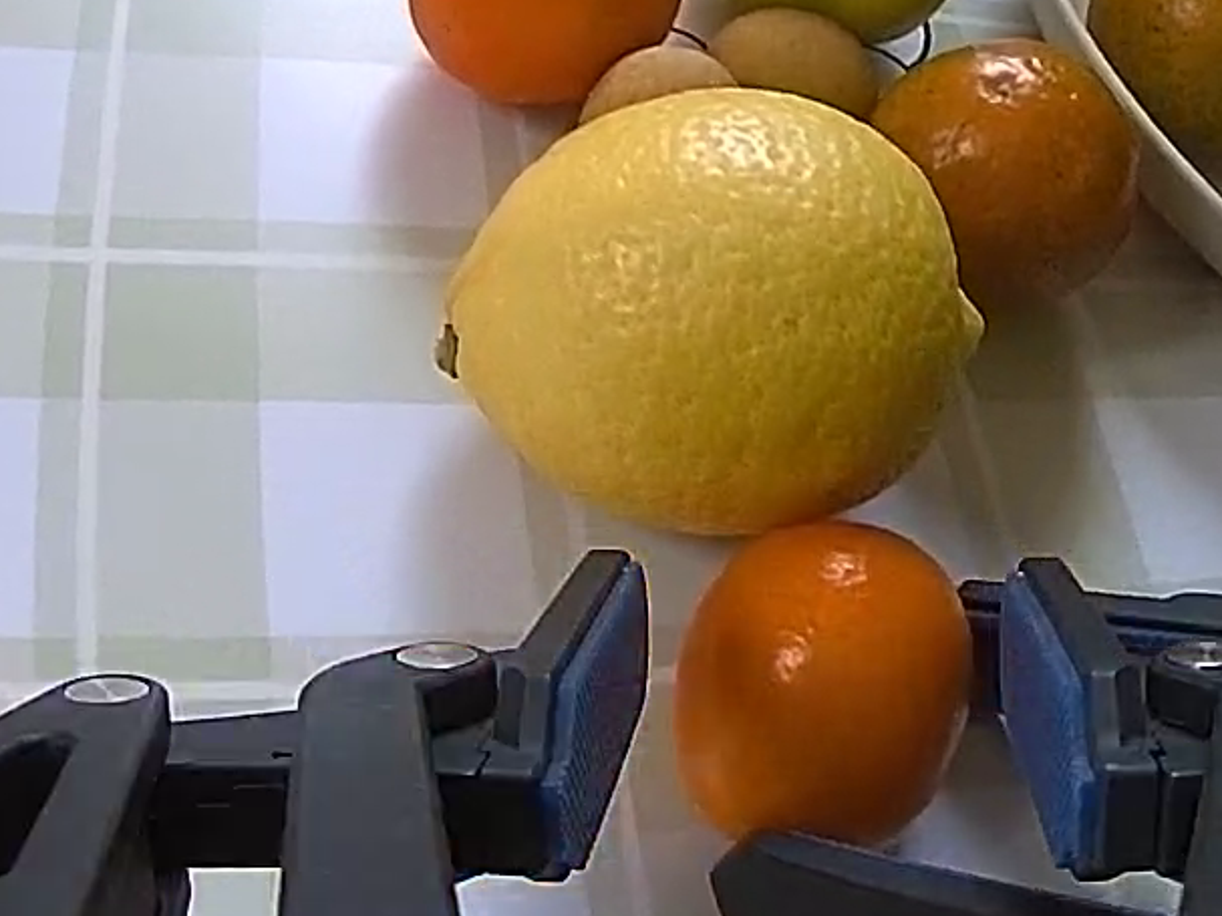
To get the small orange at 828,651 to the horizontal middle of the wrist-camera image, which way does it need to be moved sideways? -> left
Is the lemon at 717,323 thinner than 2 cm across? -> no
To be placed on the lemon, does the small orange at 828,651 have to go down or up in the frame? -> up
